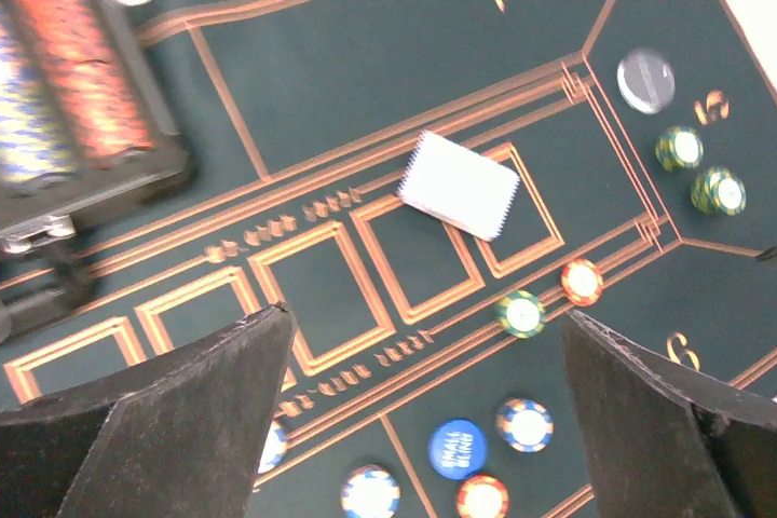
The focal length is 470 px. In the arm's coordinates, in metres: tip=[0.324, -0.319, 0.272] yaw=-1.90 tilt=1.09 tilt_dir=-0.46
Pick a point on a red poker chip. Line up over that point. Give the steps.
Red poker chip: at (581, 277)
Spot straight below the gripper: (363, 340)
Error right in the image ≈ 0.198 m
Error up in the image ≈ 0.060 m
Image right, in the arm's axes = (cos(yaw), sin(yaw)) = (cos(-1.90), sin(-1.90)) = (-0.323, -0.946)
Image up, in the arm's axes = (-sin(yaw), cos(yaw)) = (0.946, -0.323)
Move = error right × image right + error up × image up = 0.198 × (-0.323, -0.946) + 0.060 × (0.946, -0.323) = (-0.007, -0.207) m
Target = tip + move = (0.324, -0.319) + (-0.007, -0.207) = (0.317, -0.526) m
Length of the move = √((-0.007)² + (-0.207)²) = 0.207 m
Already lined up (within 0.02 m)? 0.207 ≥ 0.02, so no
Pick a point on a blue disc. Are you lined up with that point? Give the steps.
Blue disc: at (457, 441)
Spot straight below the gripper: (363, 340)
Error right in the image ≈ 0.081 m
Error up in the image ≈ -0.084 m
Image right, in the arm's axes = (cos(yaw), sin(yaw)) = (cos(-1.90), sin(-1.90)) = (-0.323, -0.946)
Image up, in the arm's axes = (-sin(yaw), cos(yaw)) = (0.946, -0.323)
Move = error right × image right + error up × image up = 0.081 × (-0.323, -0.946) + (-0.084) × (0.946, -0.323) = (-0.106, -0.049) m
Target = tip + move = (0.324, -0.319) + (-0.106, -0.049) = (0.218, -0.368) m
Length of the move = √((-0.106)² + (-0.049)²) = 0.117 m
Lined up (within 0.02 m)? 0.117 ≥ 0.02, so no
